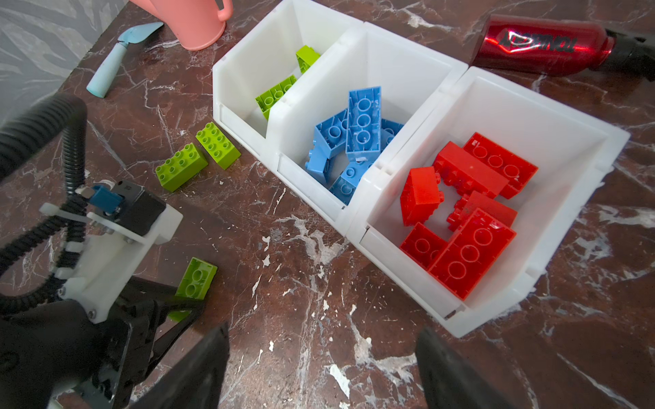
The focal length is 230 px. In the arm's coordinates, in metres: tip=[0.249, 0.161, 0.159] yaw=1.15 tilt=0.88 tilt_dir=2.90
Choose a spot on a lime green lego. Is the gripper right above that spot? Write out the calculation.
Lime green lego: at (187, 162)
Going straight down, the gripper lands at: (348, 320)
Error right in the picture ≈ -0.208 m
Error up in the picture ≈ 0.185 m
Picture right, in the arm's axes = (cos(yaw), sin(yaw)) = (cos(1.15), sin(1.15)) = (0.408, 0.913)
Picture up, in the arm's axes = (-sin(yaw), cos(yaw)) = (-0.913, 0.408)
Move = error right × picture right + error up × picture up = -0.208 × (0.408, 0.913) + 0.185 × (-0.913, 0.408) = (-0.254, -0.114) m
Target = tip + move = (0.249, 0.161) + (-0.254, -0.114) = (-0.005, 0.047) m
Length of the move = √((-0.254)² + (-0.114)²) = 0.278 m
Lined up (within 0.02 m)? 0.278 ≥ 0.02, so no
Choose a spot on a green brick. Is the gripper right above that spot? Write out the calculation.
Green brick: at (210, 137)
Going straight down, the gripper lands at: (348, 320)
Error right in the picture ≈ -0.179 m
Error up in the picture ≈ 0.220 m
Picture right, in the arm's axes = (cos(yaw), sin(yaw)) = (cos(1.15), sin(1.15)) = (0.408, 0.913)
Picture up, in the arm's axes = (-sin(yaw), cos(yaw)) = (-0.913, 0.408)
Move = error right × picture right + error up × picture up = -0.179 × (0.408, 0.913) + 0.220 × (-0.913, 0.408) = (-0.274, -0.074) m
Target = tip + move = (0.249, 0.161) + (-0.274, -0.074) = (-0.025, 0.087) m
Length of the move = √((-0.274)² + (-0.074)²) = 0.284 m
Lined up (within 0.02 m)? 0.284 ≥ 0.02, so no
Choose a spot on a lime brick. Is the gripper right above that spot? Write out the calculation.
Lime brick: at (308, 56)
Going straight down, the gripper lands at: (348, 320)
Error right in the picture ≈ -0.035 m
Error up in the picture ≈ 0.312 m
Picture right, in the arm's axes = (cos(yaw), sin(yaw)) = (cos(1.15), sin(1.15)) = (0.408, 0.913)
Picture up, in the arm's axes = (-sin(yaw), cos(yaw)) = (-0.913, 0.408)
Move = error right × picture right + error up × picture up = -0.035 × (0.408, 0.913) + 0.312 × (-0.913, 0.408) = (-0.299, 0.095) m
Target = tip + move = (0.249, 0.161) + (-0.299, 0.095) = (-0.050, 0.256) m
Length of the move = √((-0.299)² + 0.095²) = 0.314 m
Lined up (within 0.02 m)? 0.314 ≥ 0.02, so no
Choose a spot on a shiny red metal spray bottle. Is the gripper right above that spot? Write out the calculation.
Shiny red metal spray bottle: at (551, 47)
Going straight down, the gripper lands at: (348, 320)
Error right in the picture ≈ 0.232 m
Error up in the picture ≈ 0.247 m
Picture right, in the arm's axes = (cos(yaw), sin(yaw)) = (cos(1.15), sin(1.15)) = (0.408, 0.913)
Picture up, in the arm's axes = (-sin(yaw), cos(yaw)) = (-0.913, 0.408)
Move = error right × picture right + error up × picture up = 0.232 × (0.408, 0.913) + 0.247 × (-0.913, 0.408) = (-0.131, 0.313) m
Target = tip + move = (0.249, 0.161) + (-0.131, 0.313) = (0.118, 0.474) m
Length of the move = √((-0.131)² + 0.313²) = 0.339 m
Lined up (within 0.02 m)? 0.339 ≥ 0.02, so no
